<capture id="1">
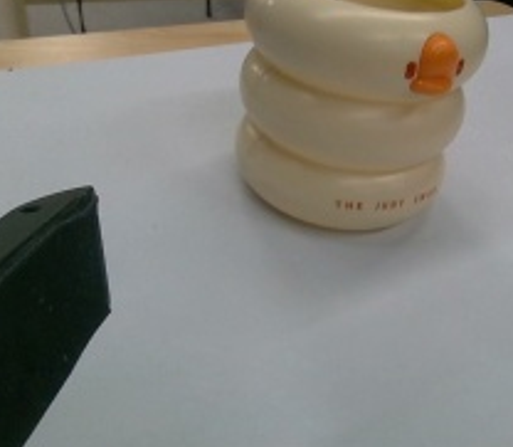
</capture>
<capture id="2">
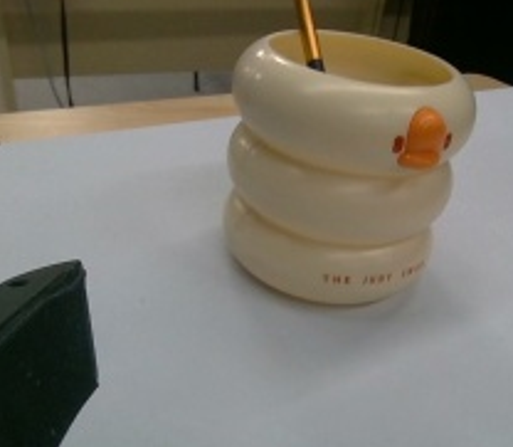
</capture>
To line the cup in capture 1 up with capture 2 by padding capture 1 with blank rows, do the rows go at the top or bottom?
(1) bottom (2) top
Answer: 2
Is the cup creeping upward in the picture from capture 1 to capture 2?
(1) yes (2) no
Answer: 2
